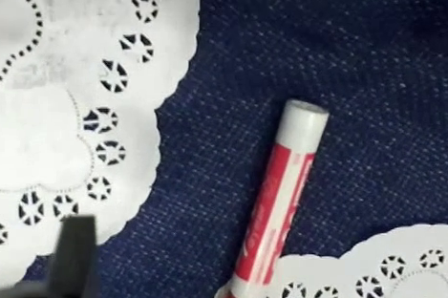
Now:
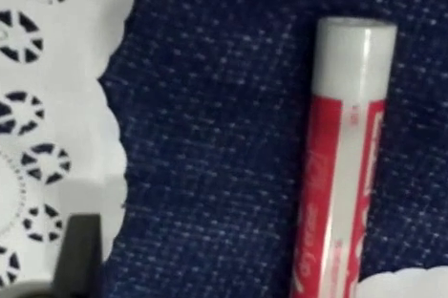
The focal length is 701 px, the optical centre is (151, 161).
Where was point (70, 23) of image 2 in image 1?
[146, 75]
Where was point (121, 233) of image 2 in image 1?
[145, 203]
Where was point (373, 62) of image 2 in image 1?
[312, 131]
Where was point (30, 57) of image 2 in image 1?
[117, 89]
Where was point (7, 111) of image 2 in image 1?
[95, 117]
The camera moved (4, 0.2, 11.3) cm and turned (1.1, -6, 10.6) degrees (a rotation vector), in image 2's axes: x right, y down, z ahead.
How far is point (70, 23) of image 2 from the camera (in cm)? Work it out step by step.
Match in image 1: (146, 75)
Lens distortion: small
Corrected for the turn = (146, 75) rotated by (-1.1, 6, -10.6) degrees = (205, 84)
Shift in x = 205 - 70 = 135 px
Pixels from centre = 205 - 151 = 54 px
Depth = (focal length * move right - pixels from centre * move ahead) / shift = (701 * 4 - 54 * 11.3) / 135 = (2804 - 610.2) / 135 = 2193.8 / 135 = 16.3 cm
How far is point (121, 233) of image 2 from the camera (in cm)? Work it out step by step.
Match in image 1: (145, 203)
Lens distortion: small
Corrected for the turn = (145, 203) rotated by (-1.1, 6, -10.6) degrees = (227, 210)
Shift in x = 227 - 121 = 106 px
Pixels from centre = 227 - 151 = 76 px
Depth = (focal length * move right - pixels from centre * move ahead) / shift = (701 * 4 - 76 * 11.3) / 106 = (2804 - 858.8) / 106 = 1945.2 / 106 = 18.4 cm
